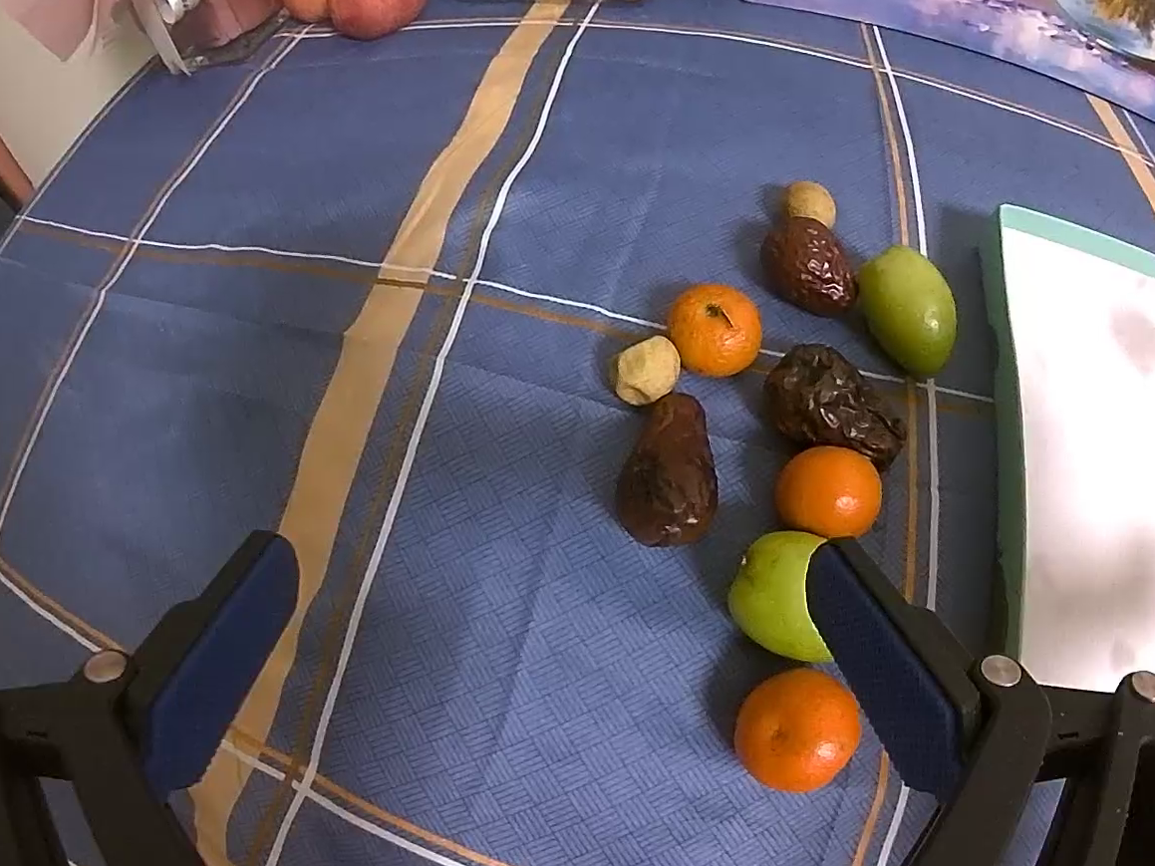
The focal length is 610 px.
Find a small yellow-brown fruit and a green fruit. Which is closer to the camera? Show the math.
Small yellow-brown fruit: pixel (650, 368), depth ≈ 21.1 cm
Green fruit: pixel (766, 602), depth ≈ 15.8 cm
Comparison: 15.8 < 21.1
Closer to the camera: green fruit
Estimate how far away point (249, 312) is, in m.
0.27
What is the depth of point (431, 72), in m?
0.35
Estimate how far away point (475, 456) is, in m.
0.22
